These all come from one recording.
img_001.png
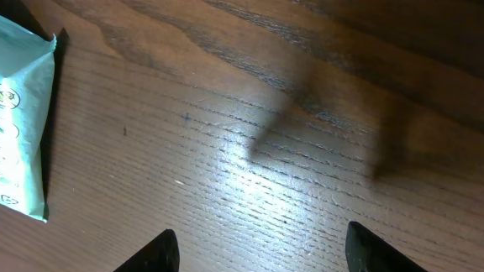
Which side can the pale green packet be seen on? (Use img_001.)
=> left
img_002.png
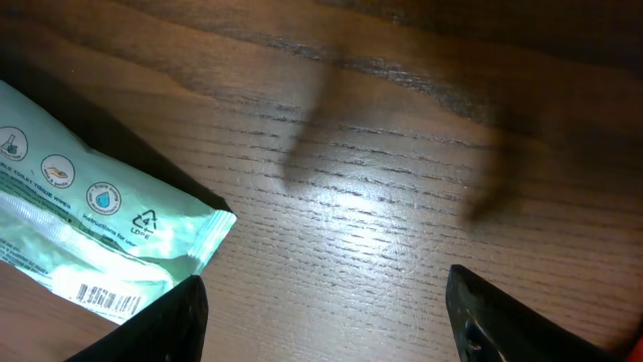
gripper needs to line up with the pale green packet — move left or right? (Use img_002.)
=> left
